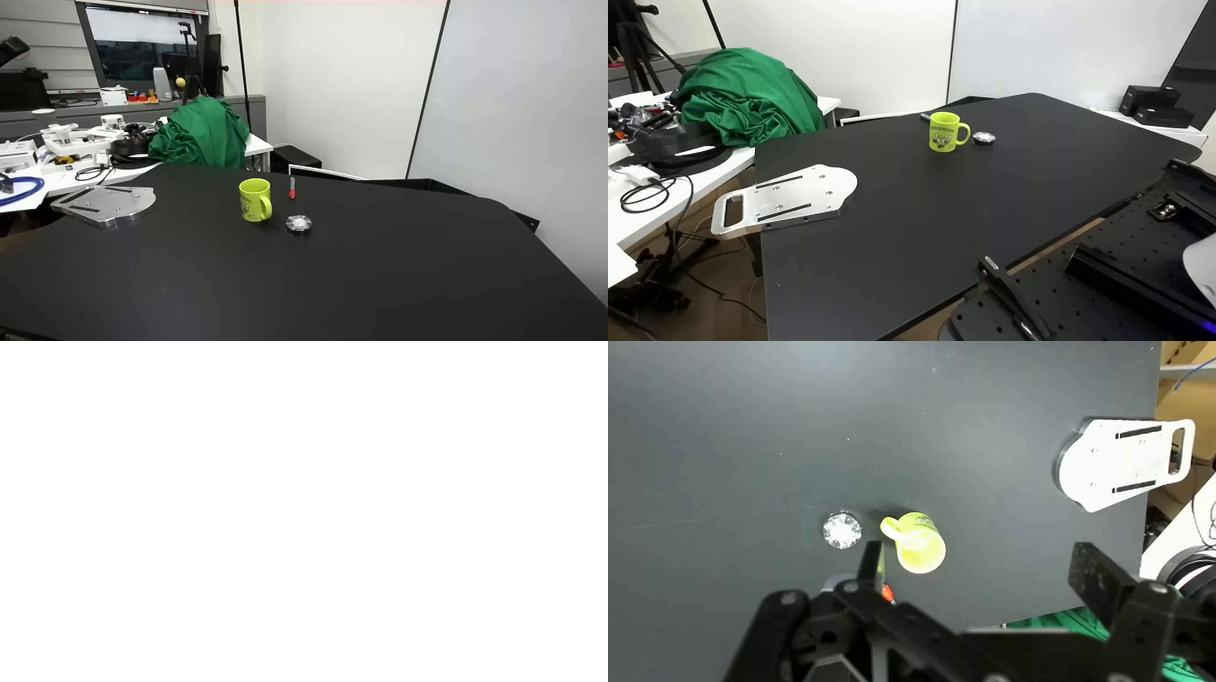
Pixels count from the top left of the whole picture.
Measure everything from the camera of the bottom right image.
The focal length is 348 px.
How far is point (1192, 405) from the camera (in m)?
1.047
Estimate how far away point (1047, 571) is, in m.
0.799
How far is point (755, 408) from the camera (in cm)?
58.3
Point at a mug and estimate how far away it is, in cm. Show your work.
Position in the image: (921, 549)
Endpoints: (900, 516), (932, 570)
Apparent size = √((932 - 900)² + (570 - 516)²) = 63 px
True size ≈ 12.1 cm
Distance from the camera = focal length · true size / apparent size = 348 · 12.1 / 63 = 66.8 cm
